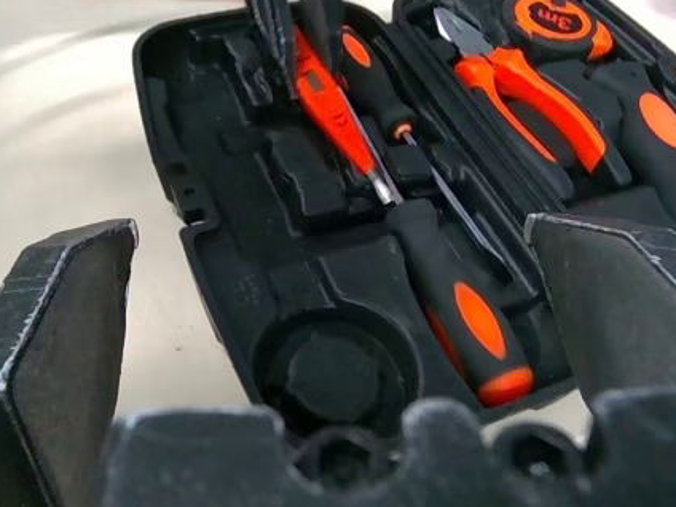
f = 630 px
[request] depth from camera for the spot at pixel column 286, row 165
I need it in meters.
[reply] ~0.274 m.
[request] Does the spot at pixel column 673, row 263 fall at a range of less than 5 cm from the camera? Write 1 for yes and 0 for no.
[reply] 0
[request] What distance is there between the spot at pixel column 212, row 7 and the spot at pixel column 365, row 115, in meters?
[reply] ~0.134 m.
